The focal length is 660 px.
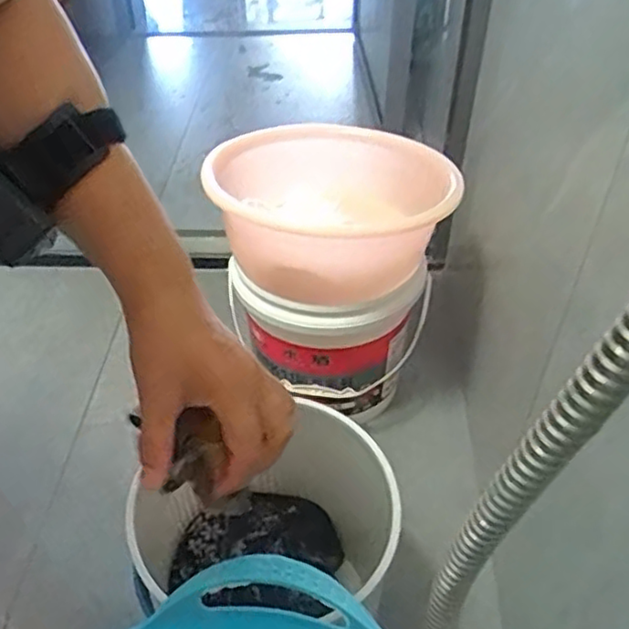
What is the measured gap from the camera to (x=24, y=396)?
1.11 metres

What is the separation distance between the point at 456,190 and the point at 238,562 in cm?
55.6

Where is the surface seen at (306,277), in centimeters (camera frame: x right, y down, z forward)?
(-1.1, -4.5, 80.1)

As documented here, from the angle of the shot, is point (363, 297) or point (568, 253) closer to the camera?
point (568, 253)

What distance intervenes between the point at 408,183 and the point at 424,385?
1.090 ft

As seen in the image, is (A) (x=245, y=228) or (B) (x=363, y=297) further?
(B) (x=363, y=297)

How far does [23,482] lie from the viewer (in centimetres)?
103.3

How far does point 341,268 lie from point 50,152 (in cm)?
47.7

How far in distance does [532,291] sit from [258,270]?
312 millimetres

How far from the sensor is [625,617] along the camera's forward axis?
49.4cm

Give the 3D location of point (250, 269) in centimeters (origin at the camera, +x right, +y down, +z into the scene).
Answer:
(-8.0, -5.6, 81.9)

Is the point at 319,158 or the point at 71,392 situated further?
the point at 71,392

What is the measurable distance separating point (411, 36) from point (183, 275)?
1331 millimetres

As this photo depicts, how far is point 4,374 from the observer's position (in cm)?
112.9

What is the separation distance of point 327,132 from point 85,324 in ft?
1.79

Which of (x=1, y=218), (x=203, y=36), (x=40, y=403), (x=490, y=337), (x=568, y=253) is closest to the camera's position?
(x=1, y=218)

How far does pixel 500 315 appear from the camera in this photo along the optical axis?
900 mm

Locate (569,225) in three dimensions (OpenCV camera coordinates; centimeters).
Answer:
(23.1, -8.1, 63.4)

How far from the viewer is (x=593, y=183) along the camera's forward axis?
0.59m

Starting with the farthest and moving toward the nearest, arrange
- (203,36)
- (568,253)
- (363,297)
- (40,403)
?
(203,36), (40,403), (363,297), (568,253)

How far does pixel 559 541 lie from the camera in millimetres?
605

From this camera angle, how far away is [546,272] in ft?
2.28

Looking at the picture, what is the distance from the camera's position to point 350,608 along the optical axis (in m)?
0.43
